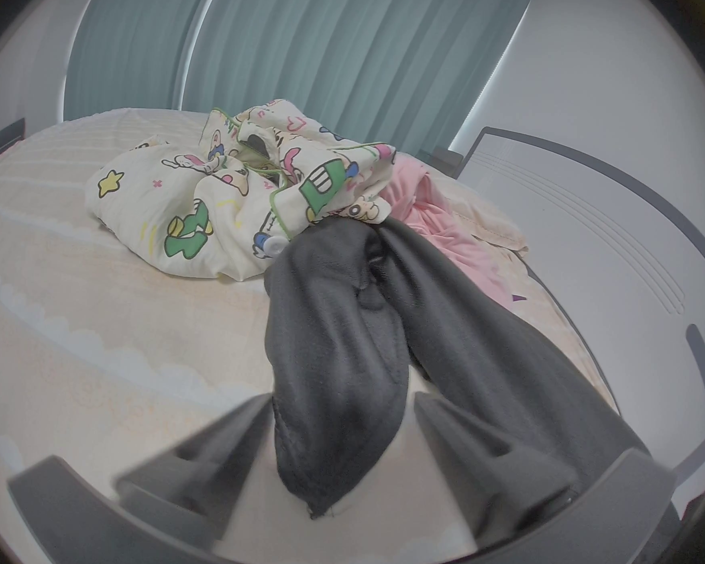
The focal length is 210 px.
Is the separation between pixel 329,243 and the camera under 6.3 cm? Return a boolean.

false

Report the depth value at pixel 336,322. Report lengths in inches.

Looks like 4.1 in.

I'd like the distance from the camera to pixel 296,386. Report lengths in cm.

I'd estimate 8.1 cm.

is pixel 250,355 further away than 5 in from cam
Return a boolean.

false

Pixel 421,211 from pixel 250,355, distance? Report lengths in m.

Around 0.241 m.

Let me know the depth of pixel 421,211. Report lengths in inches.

It's roughly 9.7 in from the lens.

